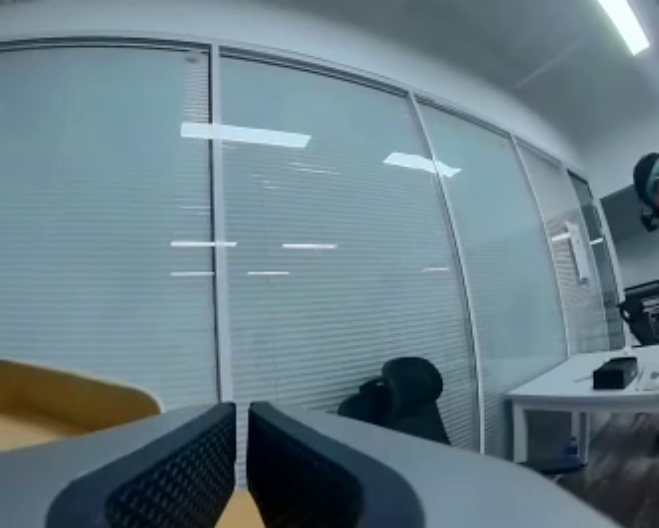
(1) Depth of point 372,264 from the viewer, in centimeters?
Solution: Around 116.1 cm
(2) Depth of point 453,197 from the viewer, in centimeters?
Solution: Around 152.6 cm
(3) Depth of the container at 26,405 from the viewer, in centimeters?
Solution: Around 13.0 cm
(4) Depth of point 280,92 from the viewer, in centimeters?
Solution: Around 116.4 cm
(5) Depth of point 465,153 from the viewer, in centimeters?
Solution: Around 171.2 cm
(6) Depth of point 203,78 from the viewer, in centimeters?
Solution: Around 99.8 cm
